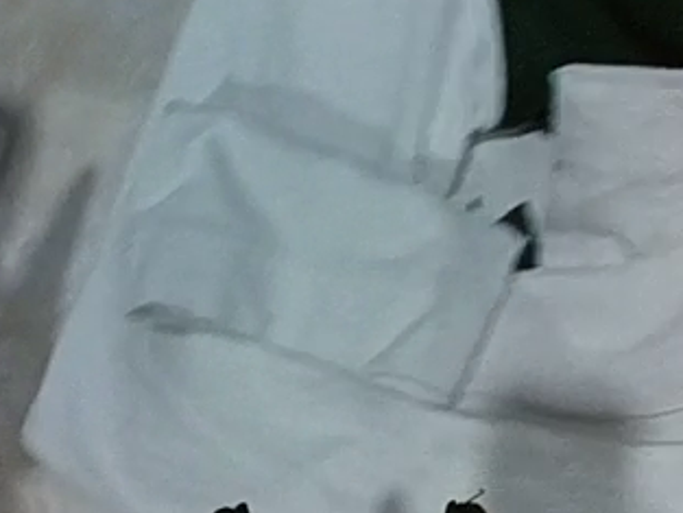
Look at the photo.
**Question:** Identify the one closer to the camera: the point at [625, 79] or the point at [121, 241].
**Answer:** The point at [625, 79]

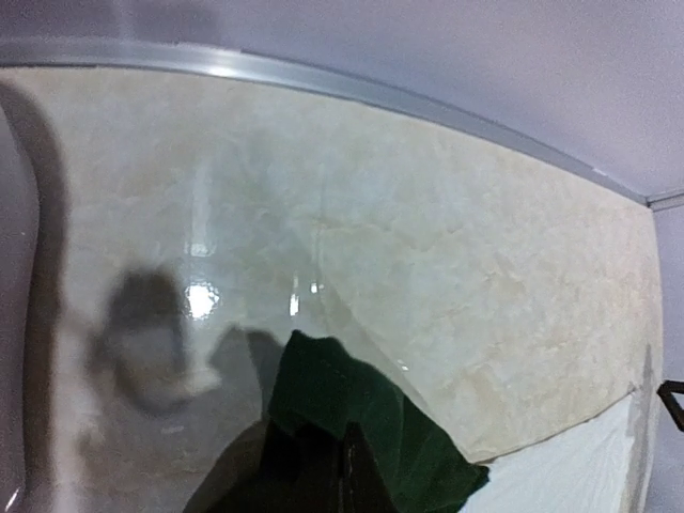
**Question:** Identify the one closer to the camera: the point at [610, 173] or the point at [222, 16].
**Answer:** The point at [222, 16]

